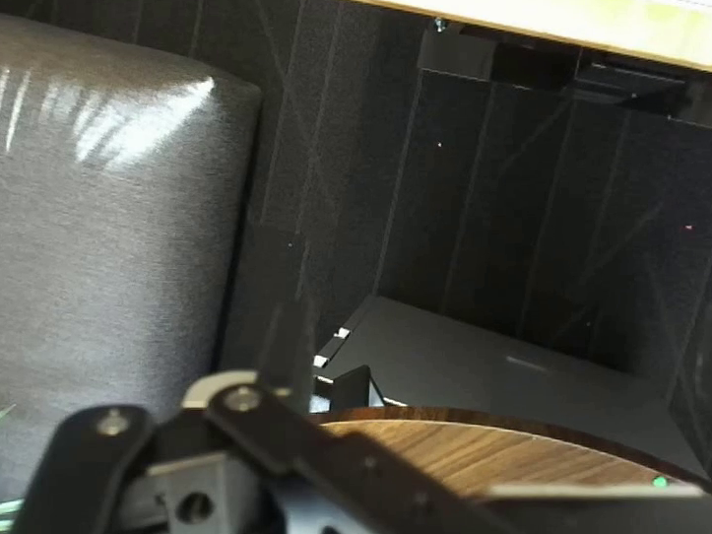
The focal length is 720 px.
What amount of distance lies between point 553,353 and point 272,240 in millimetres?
621

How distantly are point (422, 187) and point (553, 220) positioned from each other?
265 millimetres

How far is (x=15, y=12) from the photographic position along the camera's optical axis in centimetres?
155.4

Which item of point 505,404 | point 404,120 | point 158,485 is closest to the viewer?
point 158,485

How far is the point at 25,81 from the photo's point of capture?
1.14 m

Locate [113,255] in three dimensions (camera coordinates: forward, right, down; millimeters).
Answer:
(1160, -386, -18)

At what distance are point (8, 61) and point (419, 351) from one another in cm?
81.8

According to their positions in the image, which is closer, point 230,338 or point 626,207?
point 626,207

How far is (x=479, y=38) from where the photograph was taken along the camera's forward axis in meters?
1.36

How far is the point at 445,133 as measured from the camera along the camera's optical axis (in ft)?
4.65

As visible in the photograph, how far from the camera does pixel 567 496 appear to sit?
0.10 m

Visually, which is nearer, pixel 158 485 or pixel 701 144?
pixel 158 485

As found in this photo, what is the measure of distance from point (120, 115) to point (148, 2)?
1.607 feet

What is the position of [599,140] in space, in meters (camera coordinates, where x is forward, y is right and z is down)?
(1.373, 0.467, -0.243)

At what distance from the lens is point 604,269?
1.41m

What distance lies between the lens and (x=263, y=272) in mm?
1536

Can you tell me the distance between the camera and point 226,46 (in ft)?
4.84

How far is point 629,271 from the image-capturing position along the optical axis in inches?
55.33

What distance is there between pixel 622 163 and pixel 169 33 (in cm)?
95.0

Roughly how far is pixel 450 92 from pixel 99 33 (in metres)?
0.75

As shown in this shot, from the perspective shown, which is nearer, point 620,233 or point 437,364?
point 437,364

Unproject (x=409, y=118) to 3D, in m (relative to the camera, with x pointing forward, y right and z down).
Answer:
(1.427, 0.106, -0.295)

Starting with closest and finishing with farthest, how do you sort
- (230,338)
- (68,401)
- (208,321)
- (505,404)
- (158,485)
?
(158,485)
(505,404)
(68,401)
(208,321)
(230,338)
